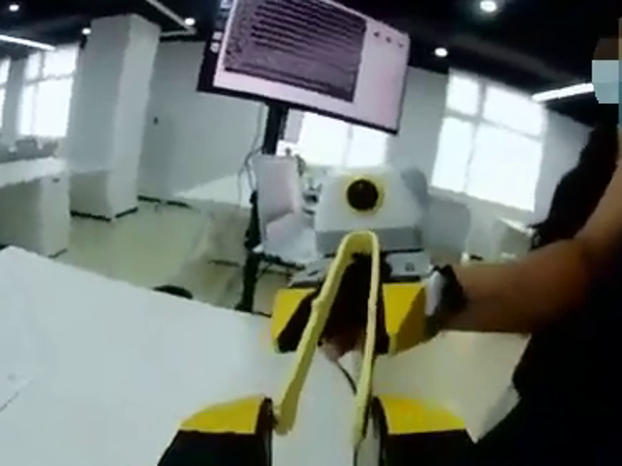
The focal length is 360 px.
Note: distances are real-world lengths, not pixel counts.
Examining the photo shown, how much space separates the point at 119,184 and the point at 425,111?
3996 millimetres

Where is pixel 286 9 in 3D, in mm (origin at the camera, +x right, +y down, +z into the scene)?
(-64, -584, 786)

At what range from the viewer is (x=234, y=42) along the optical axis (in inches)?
29.43

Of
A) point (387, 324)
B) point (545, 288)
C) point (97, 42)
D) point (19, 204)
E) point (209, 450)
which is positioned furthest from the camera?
point (97, 42)

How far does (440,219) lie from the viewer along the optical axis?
146.68 inches

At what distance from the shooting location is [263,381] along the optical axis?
632 mm

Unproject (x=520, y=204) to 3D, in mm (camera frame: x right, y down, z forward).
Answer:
(2891, -420, 4259)

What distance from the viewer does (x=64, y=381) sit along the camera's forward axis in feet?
1.584

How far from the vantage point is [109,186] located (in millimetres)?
3737

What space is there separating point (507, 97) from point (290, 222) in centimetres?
441.9

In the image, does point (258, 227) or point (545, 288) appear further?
point (258, 227)

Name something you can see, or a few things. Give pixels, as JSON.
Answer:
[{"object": "white table", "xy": [7, 386]}]

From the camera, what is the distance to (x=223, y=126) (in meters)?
4.433

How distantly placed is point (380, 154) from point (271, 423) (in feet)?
15.003

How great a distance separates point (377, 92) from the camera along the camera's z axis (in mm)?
978

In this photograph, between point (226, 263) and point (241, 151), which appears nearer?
point (226, 263)

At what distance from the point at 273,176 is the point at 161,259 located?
7.778ft

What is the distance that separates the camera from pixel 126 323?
2.362 ft
